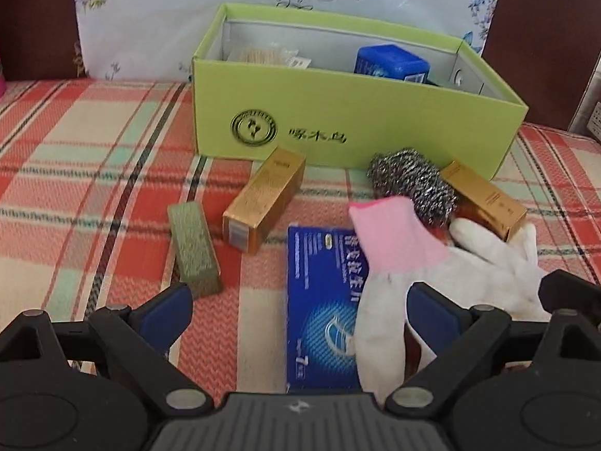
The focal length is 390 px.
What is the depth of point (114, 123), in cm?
33.5
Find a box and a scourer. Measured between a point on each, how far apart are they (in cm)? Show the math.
Box: at (344, 122), depth ≈ 29.5 cm
Scourer: at (411, 181), depth ≈ 27.9 cm
Difference in the image plane ≈ 6.7 cm
Depth difference = 29.5 - 27.9 = 1.6 cm
Total distance = √(difference in the image plane² + depth difference²) = √(6.7² + 1.6²) = 6.9 cm
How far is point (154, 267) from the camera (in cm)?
23.3
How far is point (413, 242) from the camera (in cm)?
23.7
